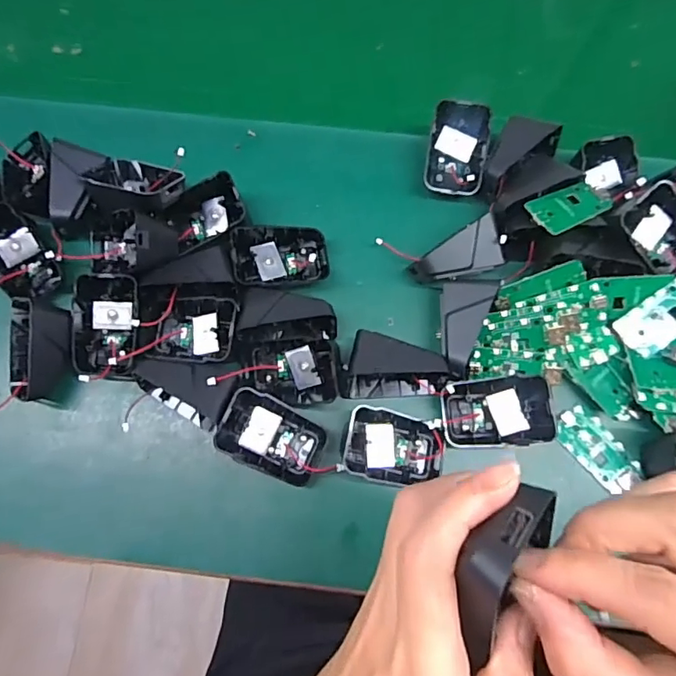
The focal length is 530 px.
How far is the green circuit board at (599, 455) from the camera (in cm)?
36.5
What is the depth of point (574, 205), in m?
0.376
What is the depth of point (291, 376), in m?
0.355
